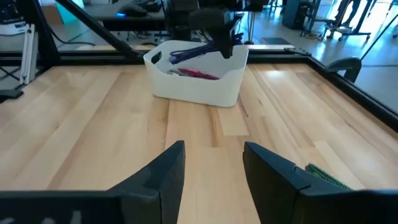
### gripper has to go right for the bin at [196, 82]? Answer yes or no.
no

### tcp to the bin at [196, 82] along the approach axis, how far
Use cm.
approximately 27 cm

